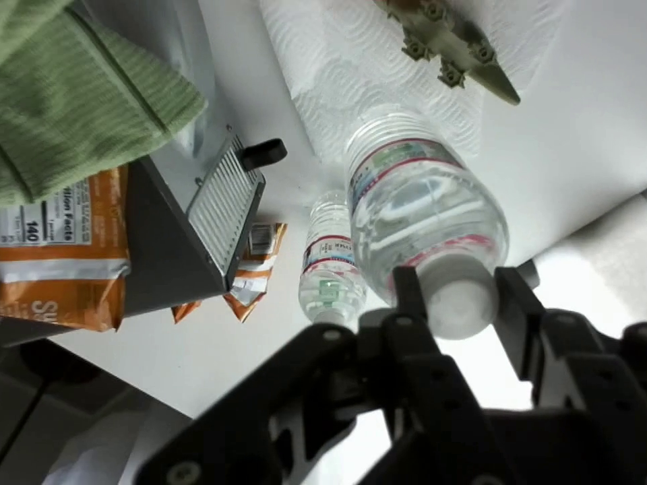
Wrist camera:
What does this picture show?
A black robotic gripper is at a clear plastic water bottle above a white table with another bottle, a green toy on a paper towel, a toaster oven, a green cloth and orange snack packets.
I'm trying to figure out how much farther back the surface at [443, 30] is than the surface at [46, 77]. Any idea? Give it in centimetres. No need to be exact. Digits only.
13
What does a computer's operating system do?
It manages the computer's hardware and lets other programs run.
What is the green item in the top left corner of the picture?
A cloth towel
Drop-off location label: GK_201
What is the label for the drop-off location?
GK_201
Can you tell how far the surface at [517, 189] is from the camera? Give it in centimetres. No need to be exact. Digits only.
56
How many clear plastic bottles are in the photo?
Two
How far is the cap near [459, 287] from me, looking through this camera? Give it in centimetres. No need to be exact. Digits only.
15
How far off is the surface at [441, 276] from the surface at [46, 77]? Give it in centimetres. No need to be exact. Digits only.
24
